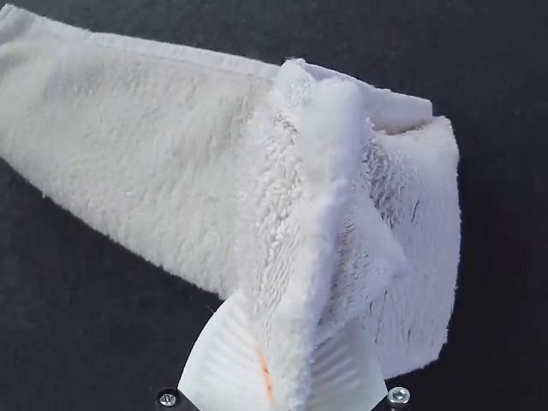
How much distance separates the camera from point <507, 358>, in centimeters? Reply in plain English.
Looking through the camera, point <507, 358> is about 16.6 centimeters away.
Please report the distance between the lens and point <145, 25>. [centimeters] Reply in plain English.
Seen from the camera, point <145, 25> lies at a depth of 25.4 centimeters.
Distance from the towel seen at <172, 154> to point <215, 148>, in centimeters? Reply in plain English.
The real-world distance between point <215, 148> and the towel seen at <172, 154> is approximately 2.3 centimeters.
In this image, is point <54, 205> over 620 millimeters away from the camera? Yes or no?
No.
